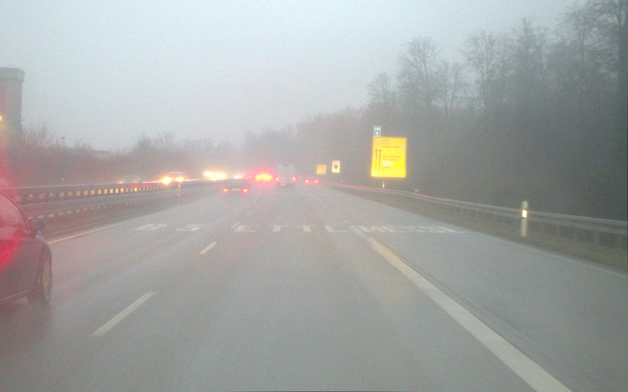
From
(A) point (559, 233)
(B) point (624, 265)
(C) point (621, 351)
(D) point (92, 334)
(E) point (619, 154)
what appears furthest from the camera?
(E) point (619, 154)

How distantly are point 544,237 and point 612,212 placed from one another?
10155 mm

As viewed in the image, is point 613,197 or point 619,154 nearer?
point 613,197

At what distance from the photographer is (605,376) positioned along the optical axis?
8704 millimetres

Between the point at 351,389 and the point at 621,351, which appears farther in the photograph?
the point at 621,351

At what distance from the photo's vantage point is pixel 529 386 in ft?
27.6

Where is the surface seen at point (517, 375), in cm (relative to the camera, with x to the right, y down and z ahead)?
(157, 139, 856)

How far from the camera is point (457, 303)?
44.0ft

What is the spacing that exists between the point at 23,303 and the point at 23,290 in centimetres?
17

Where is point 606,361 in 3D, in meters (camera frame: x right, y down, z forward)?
(2.53, 1.44, 9.61)

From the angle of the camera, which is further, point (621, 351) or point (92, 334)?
point (92, 334)

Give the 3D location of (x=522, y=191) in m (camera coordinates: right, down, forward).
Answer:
(5.61, -0.01, 29.91)

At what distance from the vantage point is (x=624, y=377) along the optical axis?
8668mm

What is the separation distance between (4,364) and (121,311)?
3204 millimetres

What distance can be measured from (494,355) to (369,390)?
1.83m

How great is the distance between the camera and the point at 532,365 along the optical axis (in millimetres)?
8903

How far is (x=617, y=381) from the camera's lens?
27.9 feet

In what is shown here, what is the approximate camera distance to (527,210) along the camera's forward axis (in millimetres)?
29799

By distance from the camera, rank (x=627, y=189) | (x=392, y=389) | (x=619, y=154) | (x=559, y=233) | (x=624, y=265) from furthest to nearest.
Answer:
1. (x=619, y=154)
2. (x=627, y=189)
3. (x=559, y=233)
4. (x=624, y=265)
5. (x=392, y=389)

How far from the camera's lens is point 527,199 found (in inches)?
1171

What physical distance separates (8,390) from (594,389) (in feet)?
13.8

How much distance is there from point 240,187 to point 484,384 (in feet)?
200

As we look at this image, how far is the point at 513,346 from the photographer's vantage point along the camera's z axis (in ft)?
32.8
